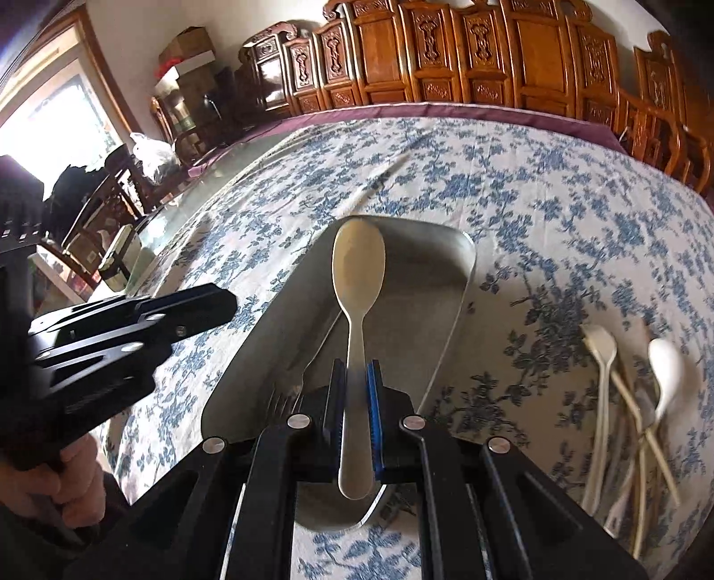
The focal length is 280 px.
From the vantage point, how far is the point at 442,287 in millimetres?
221

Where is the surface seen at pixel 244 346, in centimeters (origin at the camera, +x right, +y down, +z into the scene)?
(-7.5, 3.1, 17.3)

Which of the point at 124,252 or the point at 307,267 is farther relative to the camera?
the point at 124,252

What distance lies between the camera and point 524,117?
2.193 feet

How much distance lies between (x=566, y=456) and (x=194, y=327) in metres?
0.237

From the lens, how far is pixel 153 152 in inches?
49.60

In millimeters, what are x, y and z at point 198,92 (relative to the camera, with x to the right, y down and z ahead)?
(-1034, -1376, 1186)

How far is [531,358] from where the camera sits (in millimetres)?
168

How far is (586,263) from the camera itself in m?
0.194

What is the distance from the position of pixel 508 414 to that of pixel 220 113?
1.861 metres

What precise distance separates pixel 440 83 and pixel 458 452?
1.286m

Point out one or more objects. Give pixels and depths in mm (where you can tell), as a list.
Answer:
- steel tray (451, 295): 215 mm
- cream rice spoon (360, 272): 153 mm
- window (53, 133)
- metal fork (296, 387): 205 mm

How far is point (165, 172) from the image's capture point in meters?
1.301

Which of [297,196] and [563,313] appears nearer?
[563,313]

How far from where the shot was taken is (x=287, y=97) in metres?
1.243

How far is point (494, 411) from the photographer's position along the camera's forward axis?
0.156 meters

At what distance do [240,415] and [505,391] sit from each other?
189 millimetres

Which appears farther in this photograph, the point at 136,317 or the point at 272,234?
the point at 272,234
